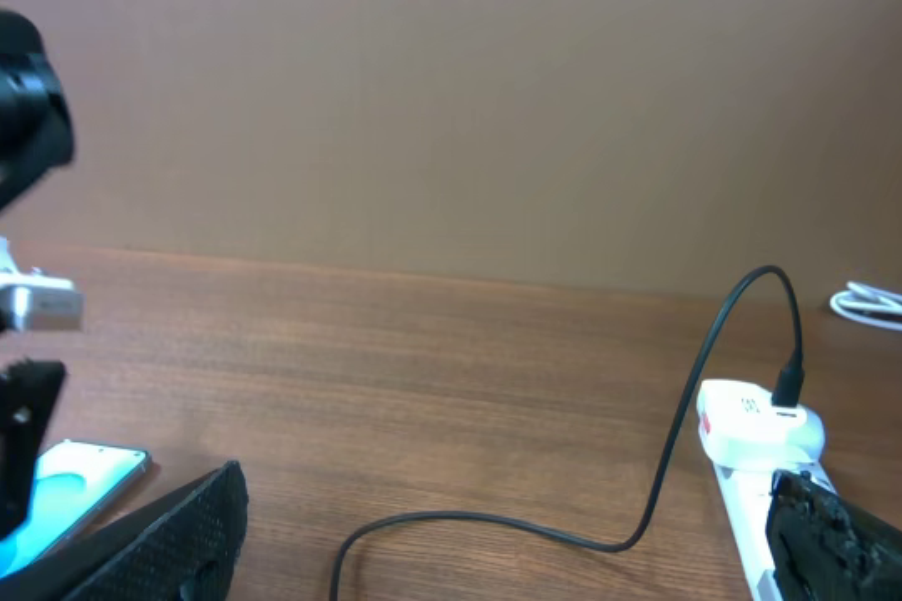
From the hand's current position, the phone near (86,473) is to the left.
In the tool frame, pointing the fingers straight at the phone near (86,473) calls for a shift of 261 millimetres to the left and 163 millimetres down.
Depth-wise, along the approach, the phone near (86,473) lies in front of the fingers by 181 millimetres.
